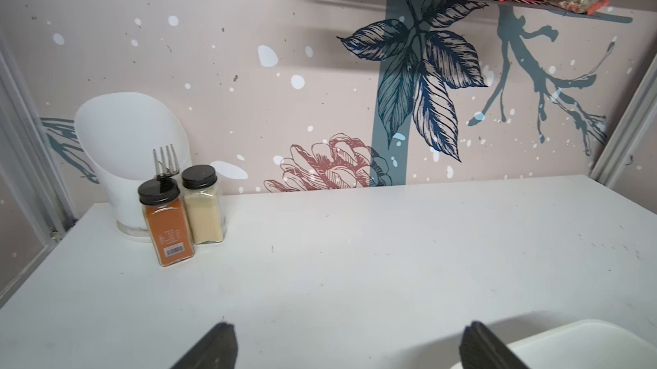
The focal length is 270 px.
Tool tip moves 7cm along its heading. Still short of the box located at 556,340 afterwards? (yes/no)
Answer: Yes
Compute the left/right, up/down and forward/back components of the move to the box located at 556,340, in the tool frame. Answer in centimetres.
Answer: 21.2 to the right, 17.8 down, 11.7 forward
